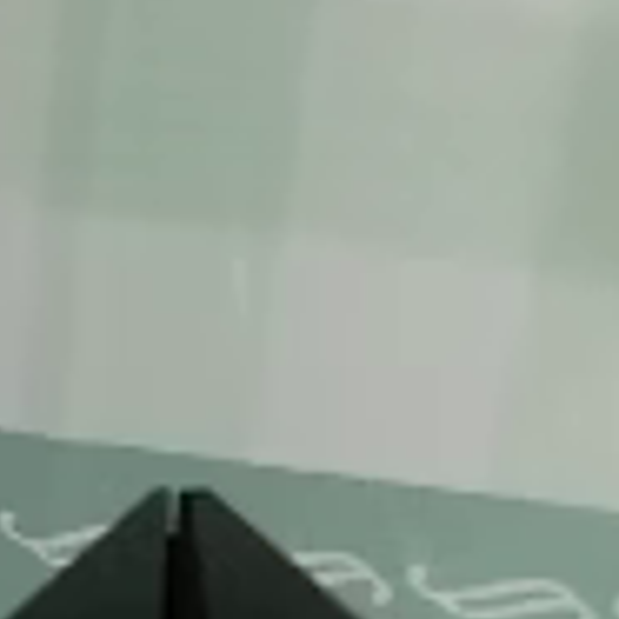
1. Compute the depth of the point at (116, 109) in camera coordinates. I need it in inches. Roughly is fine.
10
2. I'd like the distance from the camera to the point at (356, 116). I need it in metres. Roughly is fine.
0.24
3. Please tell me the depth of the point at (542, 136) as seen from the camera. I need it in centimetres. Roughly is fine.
25
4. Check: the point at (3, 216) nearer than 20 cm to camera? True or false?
false
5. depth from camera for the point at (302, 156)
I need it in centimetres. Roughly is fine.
25
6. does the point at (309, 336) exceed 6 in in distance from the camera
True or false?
true
